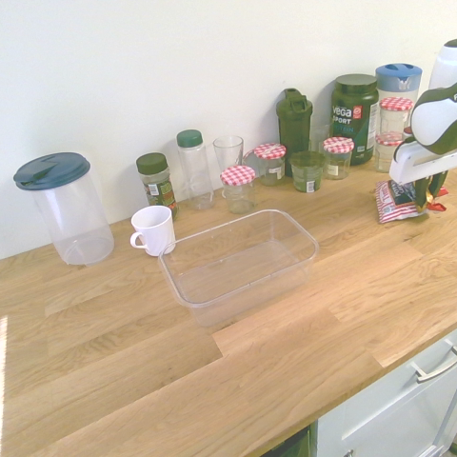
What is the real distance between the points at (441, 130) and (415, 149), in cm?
16.4
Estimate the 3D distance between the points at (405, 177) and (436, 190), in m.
0.125
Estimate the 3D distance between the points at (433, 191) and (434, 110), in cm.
32.0
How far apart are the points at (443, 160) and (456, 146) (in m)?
0.193
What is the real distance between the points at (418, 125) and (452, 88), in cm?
7.3
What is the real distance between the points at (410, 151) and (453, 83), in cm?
13.3
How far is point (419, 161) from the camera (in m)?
0.724
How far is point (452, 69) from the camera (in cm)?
60.2
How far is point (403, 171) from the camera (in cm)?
72.3
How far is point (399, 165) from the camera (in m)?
0.719
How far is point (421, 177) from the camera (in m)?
0.752
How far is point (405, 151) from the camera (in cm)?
70.6
